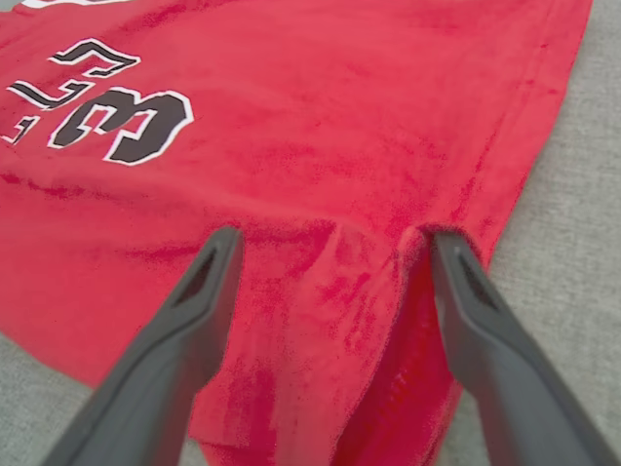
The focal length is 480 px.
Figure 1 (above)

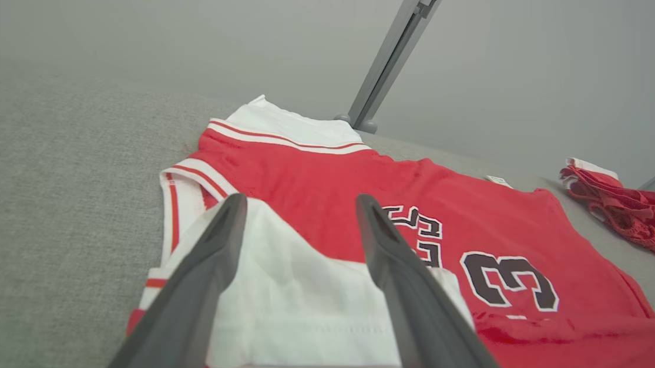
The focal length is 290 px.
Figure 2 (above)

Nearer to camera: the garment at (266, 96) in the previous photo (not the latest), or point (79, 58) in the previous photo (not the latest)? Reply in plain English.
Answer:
Pretty sure it's the garment at (266, 96) in the previous photo (not the latest).
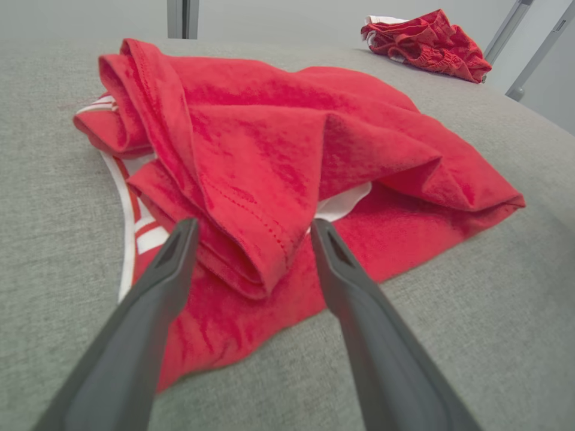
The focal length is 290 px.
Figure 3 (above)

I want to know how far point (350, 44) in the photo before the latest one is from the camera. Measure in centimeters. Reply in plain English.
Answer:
I'd say 55.6cm.
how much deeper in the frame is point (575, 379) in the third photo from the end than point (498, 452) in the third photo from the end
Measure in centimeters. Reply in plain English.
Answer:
Roughly 4.9cm farther from the camera.
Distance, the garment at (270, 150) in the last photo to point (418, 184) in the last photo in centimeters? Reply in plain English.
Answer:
About 9.1cm.
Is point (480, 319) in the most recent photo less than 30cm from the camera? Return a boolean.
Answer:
True
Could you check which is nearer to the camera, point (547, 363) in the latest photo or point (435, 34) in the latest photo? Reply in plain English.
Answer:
It looks like point (547, 363) in the latest photo is nearer.
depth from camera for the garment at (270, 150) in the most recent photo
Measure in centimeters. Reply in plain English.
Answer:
That's 13.0cm.
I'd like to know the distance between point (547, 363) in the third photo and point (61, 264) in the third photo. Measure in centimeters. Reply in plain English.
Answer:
Estimated: 23.9cm.
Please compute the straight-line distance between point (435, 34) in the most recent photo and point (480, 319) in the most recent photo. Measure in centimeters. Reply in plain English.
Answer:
About 39.1cm apart.
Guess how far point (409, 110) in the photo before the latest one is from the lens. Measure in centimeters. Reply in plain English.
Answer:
That's 68.7cm.
